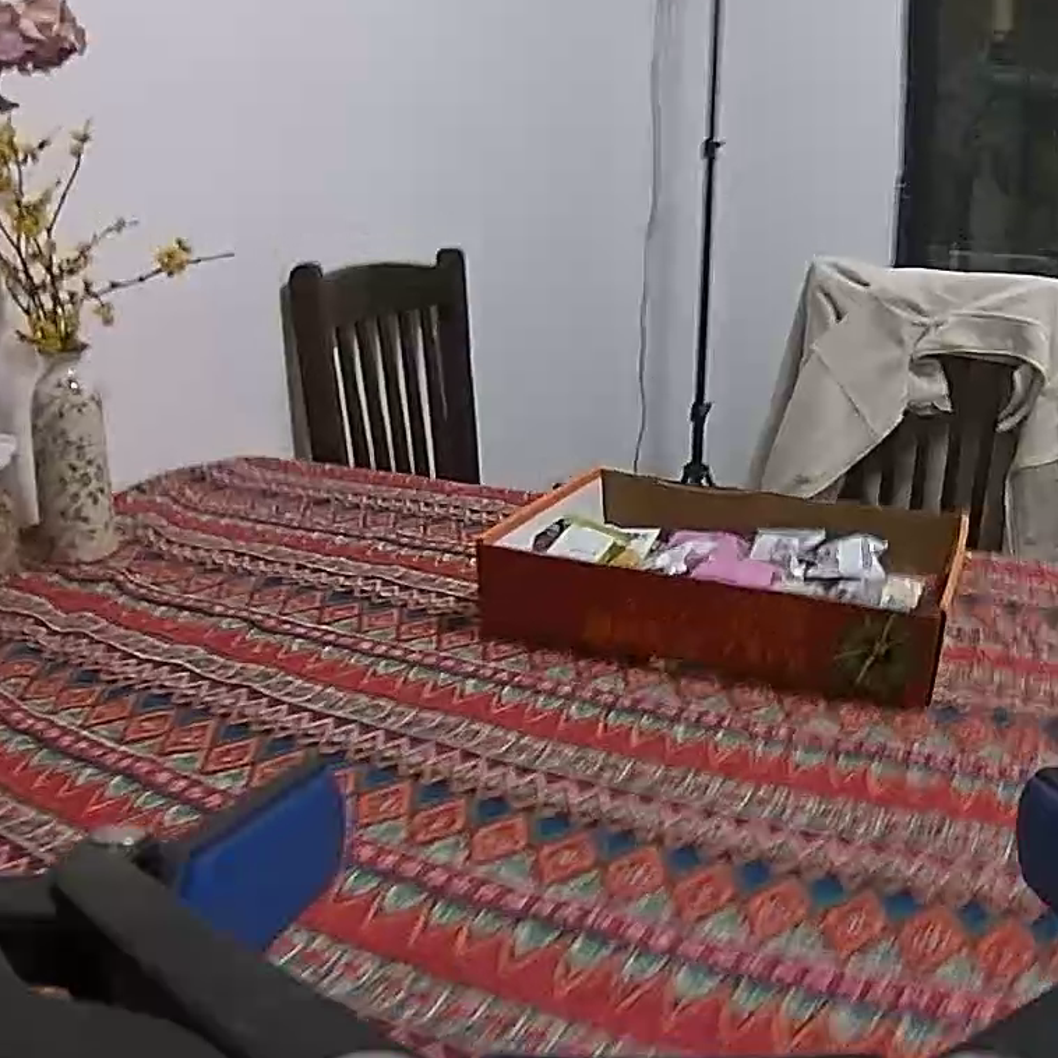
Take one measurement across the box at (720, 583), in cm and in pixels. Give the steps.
Real size ~ 33.9 cm
Opposite edges: (477, 552), (947, 612)
Apparent size = sqrt((947 - 477)**2 + (612 - 552)**2) = 474 px
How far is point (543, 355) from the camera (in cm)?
188.6
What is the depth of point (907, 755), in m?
0.603
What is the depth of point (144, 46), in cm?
92.8
